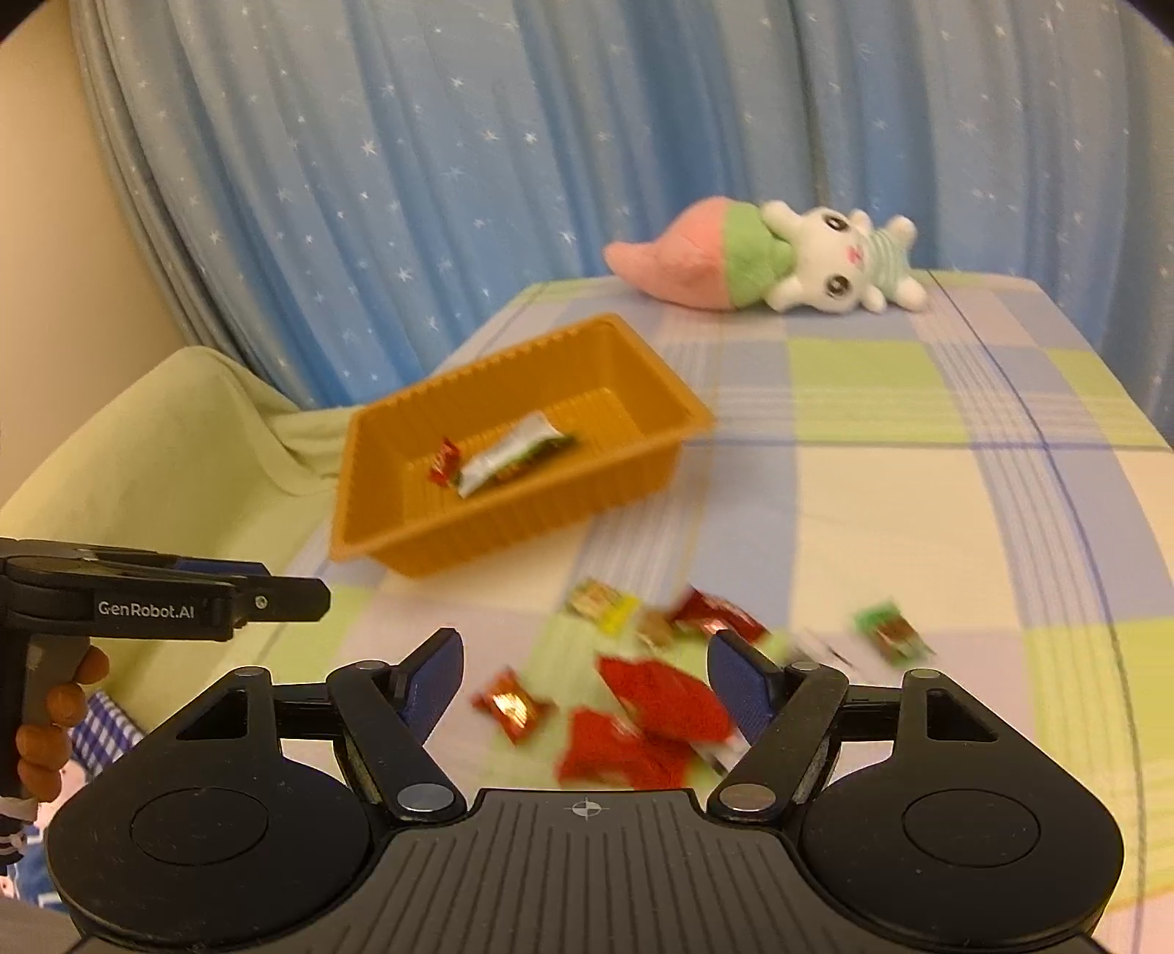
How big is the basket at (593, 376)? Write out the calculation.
Real size ≈ 27.4 cm
Edges: (335, 511), (683, 382)
Size in pixels = √((683 - 335)² + (511 - 382)²) = 371 px
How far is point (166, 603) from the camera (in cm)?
13.2
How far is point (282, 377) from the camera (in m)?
1.21
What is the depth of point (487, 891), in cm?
4.3
